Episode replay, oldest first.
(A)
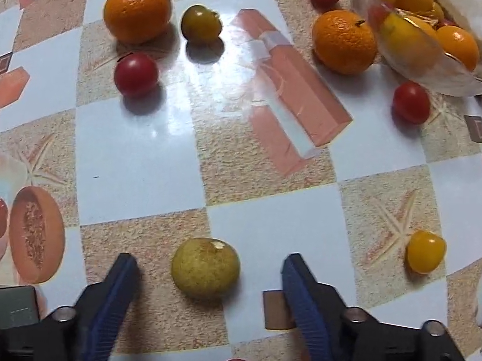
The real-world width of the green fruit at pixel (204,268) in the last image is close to 0.027 m.
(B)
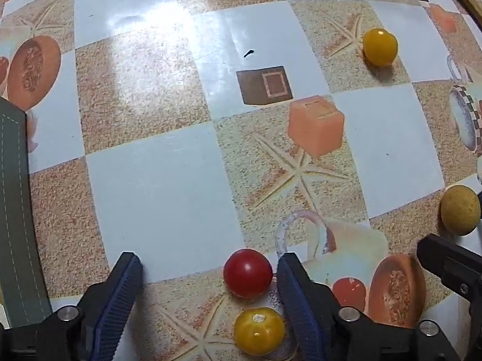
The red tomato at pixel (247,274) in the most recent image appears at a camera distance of 0.108 m.
